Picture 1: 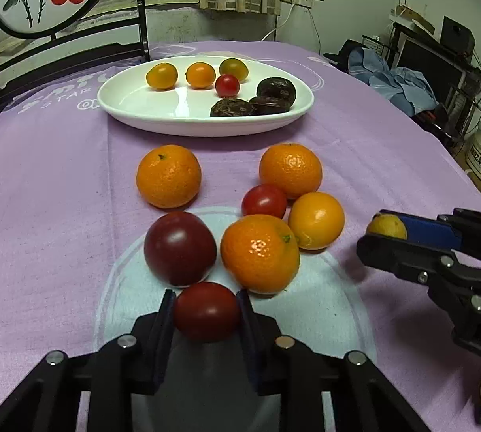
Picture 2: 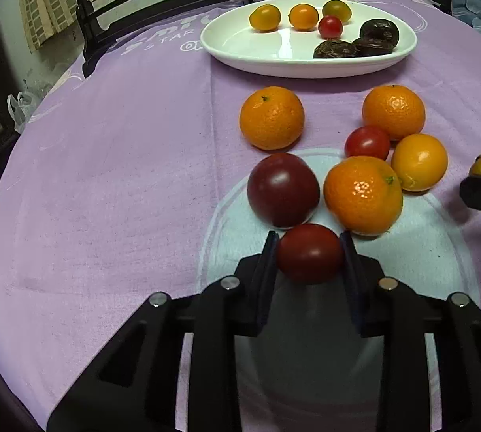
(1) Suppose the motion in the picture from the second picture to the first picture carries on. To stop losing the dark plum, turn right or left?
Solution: left
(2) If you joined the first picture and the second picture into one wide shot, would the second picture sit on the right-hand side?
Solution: no
